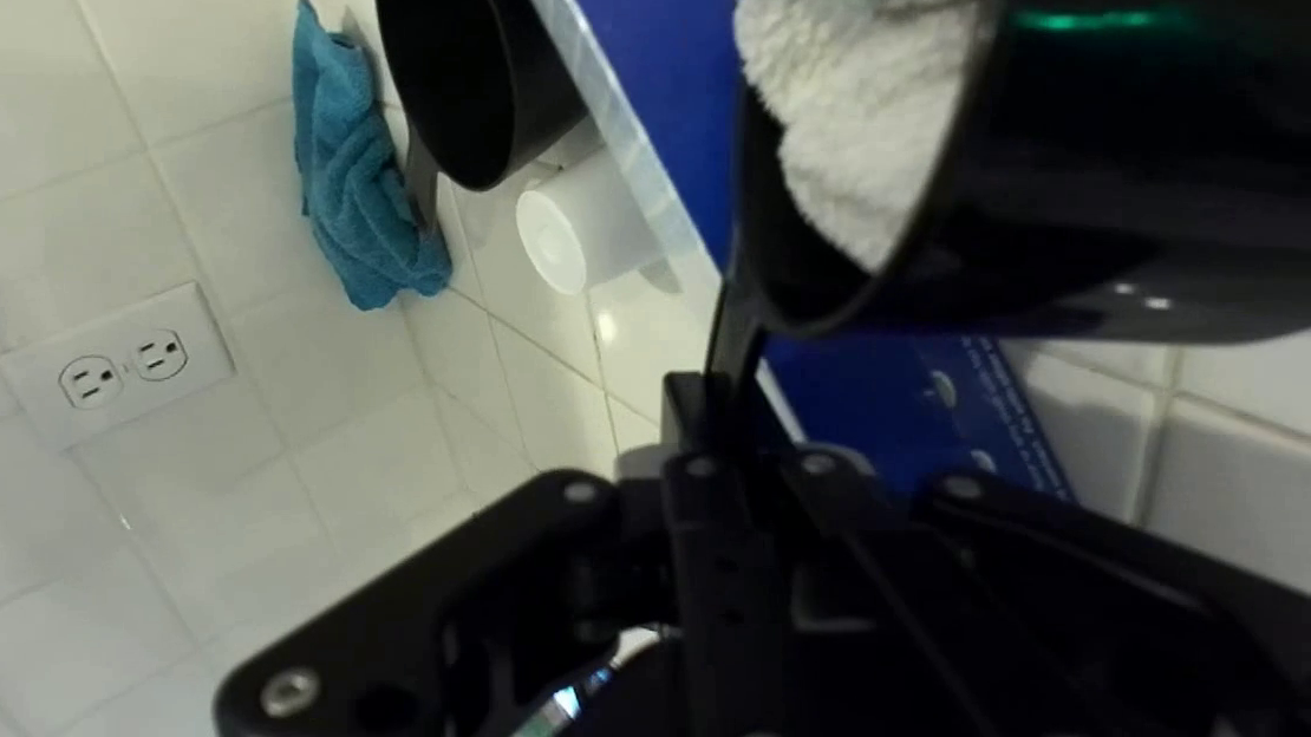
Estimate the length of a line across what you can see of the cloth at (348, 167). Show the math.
Physical span ≈ 16.0 cm
Endpoints: (294, 39), (400, 290)
Apparent span = √((400 − 294)² + (290 − 39)²) = 272 px
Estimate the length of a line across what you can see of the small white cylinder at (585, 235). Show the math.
Physical span ≈ 3.8 cm
Endpoints: (554, 175), (608, 279)
Apparent span = √((608 − 554)² + (279 − 175)²) = 117 px
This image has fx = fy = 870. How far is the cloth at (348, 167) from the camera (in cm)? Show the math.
Depth = focal length × physical span / apparent span = 870 × 16.0 / 272 = 51.2 cm
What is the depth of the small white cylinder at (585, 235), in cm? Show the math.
Depth = focal length × physical span / apparent span = 870 × 3.8 / 117 = 28.3 cm
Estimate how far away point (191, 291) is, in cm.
54.9
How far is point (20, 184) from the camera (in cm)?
47.8
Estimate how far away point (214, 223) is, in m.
0.55
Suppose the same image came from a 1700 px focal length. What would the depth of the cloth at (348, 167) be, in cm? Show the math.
Depth = focal length × physical span / apparent span = 1700 × 16.0 / 272 = 100.0 cm
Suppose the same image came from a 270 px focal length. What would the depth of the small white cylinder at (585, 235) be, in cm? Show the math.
Depth = focal length × physical span / apparent span = 270 × 3.8 / 117 = 8.8 cm
